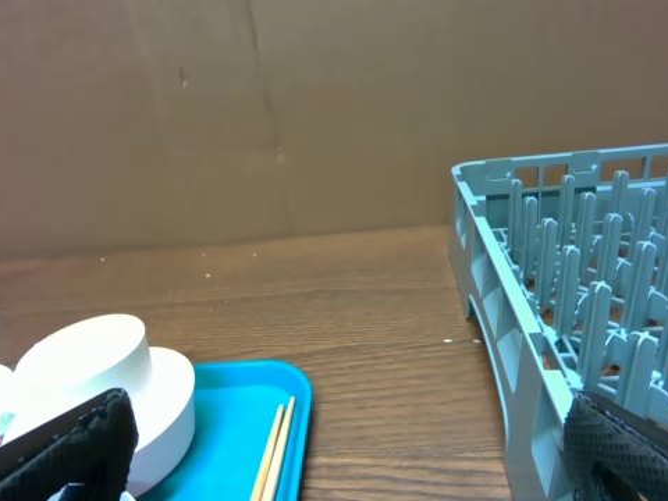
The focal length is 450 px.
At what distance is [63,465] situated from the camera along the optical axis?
0.074m

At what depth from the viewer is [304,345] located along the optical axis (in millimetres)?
425

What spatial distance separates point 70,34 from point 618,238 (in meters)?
0.643

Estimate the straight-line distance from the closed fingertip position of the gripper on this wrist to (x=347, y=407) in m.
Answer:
0.268

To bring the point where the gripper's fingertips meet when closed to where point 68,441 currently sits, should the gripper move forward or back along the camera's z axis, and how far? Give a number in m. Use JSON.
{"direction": "back", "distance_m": 0.019}

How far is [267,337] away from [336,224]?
0.240 metres

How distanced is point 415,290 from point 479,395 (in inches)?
6.42

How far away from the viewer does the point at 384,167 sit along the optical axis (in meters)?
0.598

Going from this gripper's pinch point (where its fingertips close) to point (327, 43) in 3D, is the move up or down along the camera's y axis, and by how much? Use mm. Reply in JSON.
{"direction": "up", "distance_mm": 280}

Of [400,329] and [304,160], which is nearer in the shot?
[400,329]

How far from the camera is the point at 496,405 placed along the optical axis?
1.084 feet

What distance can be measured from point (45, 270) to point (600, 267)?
712 mm

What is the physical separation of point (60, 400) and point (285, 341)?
0.657 ft

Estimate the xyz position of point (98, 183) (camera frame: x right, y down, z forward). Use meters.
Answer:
(-0.330, -0.095, 0.640)

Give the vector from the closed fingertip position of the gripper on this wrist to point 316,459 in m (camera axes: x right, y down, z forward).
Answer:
(-0.014, 0.109, 0.215)

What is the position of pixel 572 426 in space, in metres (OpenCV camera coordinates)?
(0.049, 0.036, 0.091)

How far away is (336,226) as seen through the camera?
0.643 meters

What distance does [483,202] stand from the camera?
1.682 ft

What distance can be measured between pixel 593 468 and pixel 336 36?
538 millimetres

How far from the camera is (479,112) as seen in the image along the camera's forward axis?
55.8 centimetres

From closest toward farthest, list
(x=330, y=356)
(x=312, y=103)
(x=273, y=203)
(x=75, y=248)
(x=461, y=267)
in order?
(x=330, y=356), (x=461, y=267), (x=312, y=103), (x=273, y=203), (x=75, y=248)

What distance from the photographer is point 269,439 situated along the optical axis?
323 mm

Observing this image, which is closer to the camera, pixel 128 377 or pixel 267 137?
pixel 128 377

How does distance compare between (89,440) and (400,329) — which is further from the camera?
(400,329)

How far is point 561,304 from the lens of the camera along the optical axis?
347 mm

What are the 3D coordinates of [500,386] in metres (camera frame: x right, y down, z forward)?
(0.108, 0.088, 0.289)

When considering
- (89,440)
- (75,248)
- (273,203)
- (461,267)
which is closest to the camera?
(89,440)
